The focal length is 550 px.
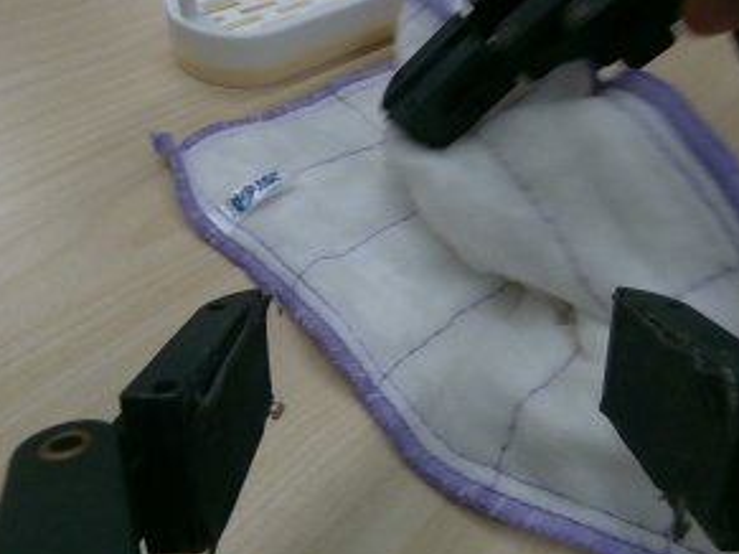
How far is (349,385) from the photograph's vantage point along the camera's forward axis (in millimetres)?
166

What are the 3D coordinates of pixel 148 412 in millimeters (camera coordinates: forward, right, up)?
(68, -27, -16)

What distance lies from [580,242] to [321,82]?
0.155 meters

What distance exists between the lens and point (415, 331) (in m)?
0.179

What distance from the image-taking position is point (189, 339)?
8.2 cm

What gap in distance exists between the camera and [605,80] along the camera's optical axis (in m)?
0.171

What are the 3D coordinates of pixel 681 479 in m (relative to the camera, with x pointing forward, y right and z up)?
(0.076, 0.045, -0.029)

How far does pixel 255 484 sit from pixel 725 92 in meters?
0.313

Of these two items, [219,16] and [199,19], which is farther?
[219,16]

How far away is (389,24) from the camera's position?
0.291 meters

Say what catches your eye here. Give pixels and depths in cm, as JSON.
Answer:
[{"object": "flat cloth", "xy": [455, 349], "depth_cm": 17.6}]

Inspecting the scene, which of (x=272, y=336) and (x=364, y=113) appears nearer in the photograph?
(x=272, y=336)

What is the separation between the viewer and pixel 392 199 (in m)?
0.217

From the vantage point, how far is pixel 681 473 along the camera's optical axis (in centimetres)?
7.6

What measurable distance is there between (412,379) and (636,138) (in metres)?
0.100

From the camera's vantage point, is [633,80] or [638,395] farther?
[633,80]

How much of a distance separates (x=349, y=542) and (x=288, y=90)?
20.1 cm

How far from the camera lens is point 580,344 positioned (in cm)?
17.9
